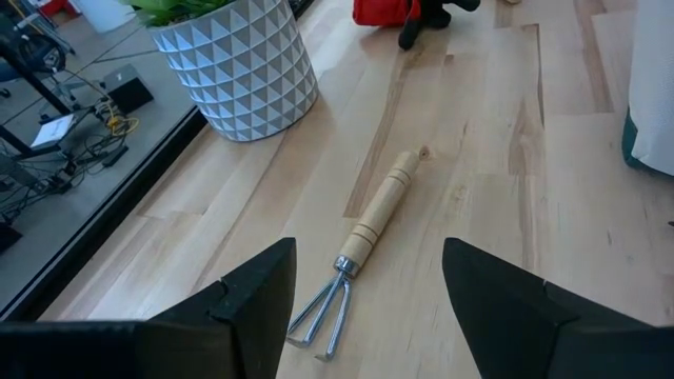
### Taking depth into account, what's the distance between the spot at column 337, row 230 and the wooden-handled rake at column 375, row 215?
35 millimeters

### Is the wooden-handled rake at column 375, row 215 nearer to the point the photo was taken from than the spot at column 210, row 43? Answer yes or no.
yes

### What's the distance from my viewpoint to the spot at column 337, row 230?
245 millimeters

